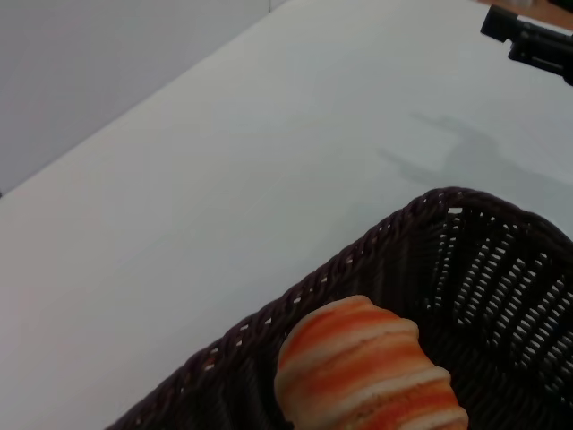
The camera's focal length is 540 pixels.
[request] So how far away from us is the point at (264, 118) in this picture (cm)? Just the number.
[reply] 54.6
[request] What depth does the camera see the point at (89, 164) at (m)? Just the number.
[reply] 0.514
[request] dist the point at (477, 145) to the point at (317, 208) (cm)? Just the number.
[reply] 16.9
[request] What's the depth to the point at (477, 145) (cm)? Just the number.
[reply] 51.3
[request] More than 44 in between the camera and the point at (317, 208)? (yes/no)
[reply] No
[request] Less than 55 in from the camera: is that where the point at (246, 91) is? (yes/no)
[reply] Yes
